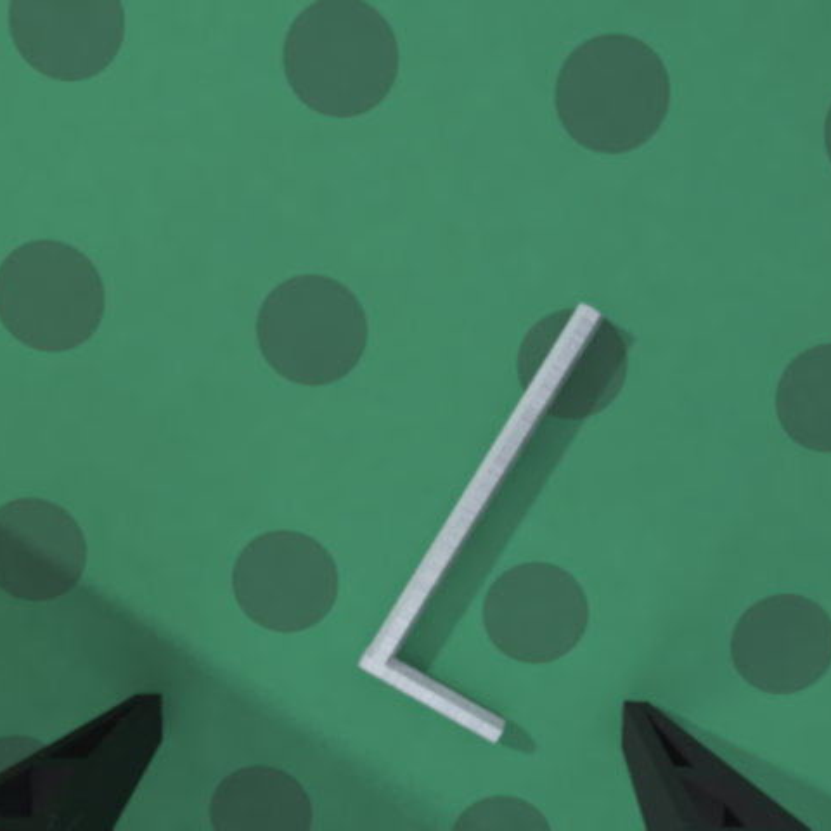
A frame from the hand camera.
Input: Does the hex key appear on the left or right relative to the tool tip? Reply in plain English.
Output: The hex key lies to the gripper's right.
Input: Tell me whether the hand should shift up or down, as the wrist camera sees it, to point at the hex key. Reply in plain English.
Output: The gripper, to aim squarely at the hex key, must move in the image up.
